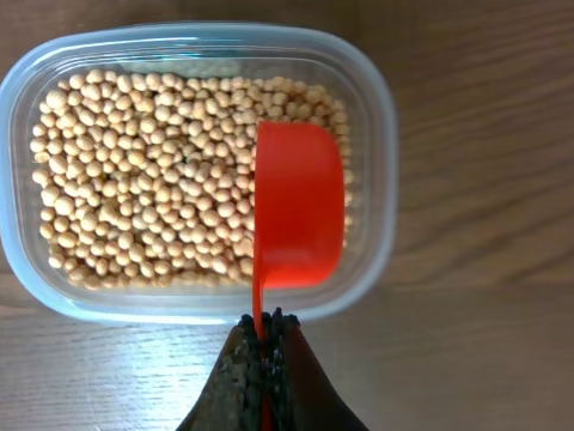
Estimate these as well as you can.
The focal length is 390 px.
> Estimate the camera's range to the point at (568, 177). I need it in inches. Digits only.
9.4
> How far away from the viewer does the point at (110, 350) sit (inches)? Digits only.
9.1
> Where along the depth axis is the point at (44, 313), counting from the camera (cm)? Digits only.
22.5
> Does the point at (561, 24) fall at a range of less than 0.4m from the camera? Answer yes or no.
Yes
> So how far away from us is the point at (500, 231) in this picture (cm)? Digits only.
23.9
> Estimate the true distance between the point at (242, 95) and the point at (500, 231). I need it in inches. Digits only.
6.8
